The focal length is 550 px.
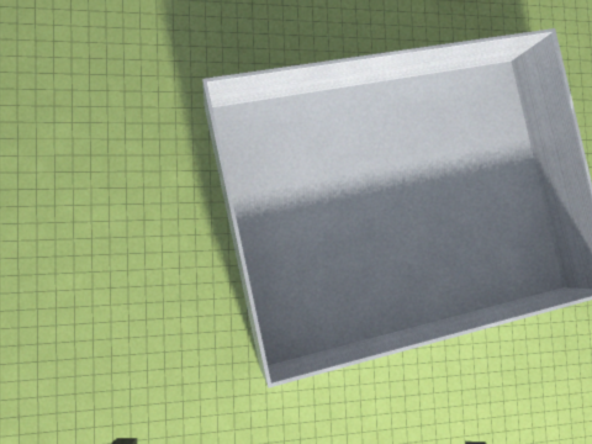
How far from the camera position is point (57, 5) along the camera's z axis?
0.44m

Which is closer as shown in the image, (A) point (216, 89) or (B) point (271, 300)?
(A) point (216, 89)

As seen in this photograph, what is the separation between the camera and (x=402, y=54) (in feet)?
1.35

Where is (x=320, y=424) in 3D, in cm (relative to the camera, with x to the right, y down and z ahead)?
(2.0, 16.3, 44.4)

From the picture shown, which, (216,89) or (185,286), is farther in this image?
(185,286)

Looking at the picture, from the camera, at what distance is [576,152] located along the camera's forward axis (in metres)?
0.43

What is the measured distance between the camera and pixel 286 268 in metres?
0.45

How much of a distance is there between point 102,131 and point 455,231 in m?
0.30

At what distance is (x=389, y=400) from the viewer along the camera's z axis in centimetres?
45.4

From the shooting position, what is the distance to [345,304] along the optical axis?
45.2cm

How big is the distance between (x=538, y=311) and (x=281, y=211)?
0.700 ft

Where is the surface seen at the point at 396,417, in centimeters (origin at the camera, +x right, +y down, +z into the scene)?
(8.3, 16.2, 45.4)

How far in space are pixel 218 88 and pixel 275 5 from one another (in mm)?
113

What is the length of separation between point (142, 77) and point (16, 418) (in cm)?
27.1

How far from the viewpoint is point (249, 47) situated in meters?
0.46

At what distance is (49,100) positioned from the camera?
43.6 cm
